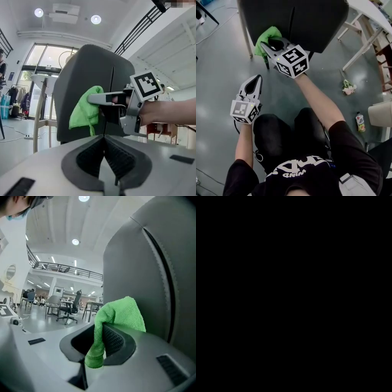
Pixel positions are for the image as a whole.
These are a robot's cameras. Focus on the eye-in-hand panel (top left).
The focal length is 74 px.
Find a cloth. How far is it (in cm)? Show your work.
Location: (85, 111)
Edges: (75, 106), (98, 111)
Span in the image = sqrt((98 - 75)^2 + (111 - 106)^2) = 24 px
Actual span ≈ 6.8 cm
Distance from the camera = focal length * actual span / span in the image = 74 * 6.8 / 24 = 21.0 cm
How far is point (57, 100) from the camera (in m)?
0.253
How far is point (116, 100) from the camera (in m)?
0.177
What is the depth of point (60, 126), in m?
0.226
